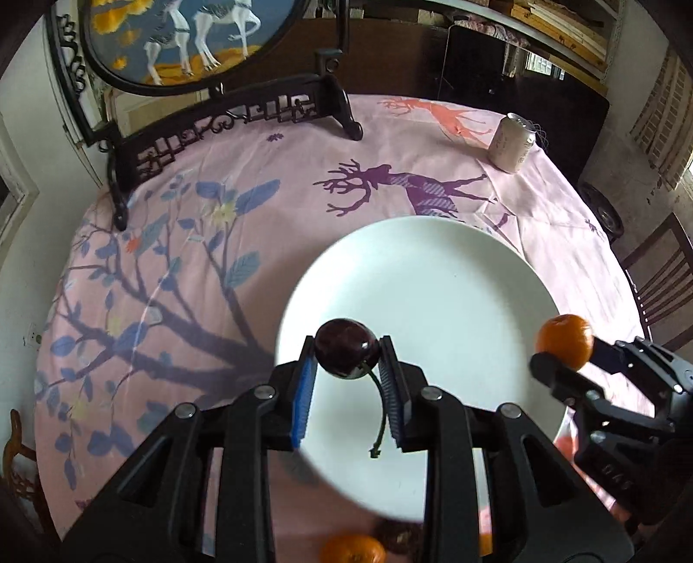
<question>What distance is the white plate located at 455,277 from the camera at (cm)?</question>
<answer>around 23.9 centimetres</answer>
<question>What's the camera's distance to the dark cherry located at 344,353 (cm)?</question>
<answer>around 10.4 centimetres</answer>
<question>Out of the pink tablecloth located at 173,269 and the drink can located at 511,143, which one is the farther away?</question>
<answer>the drink can</answer>
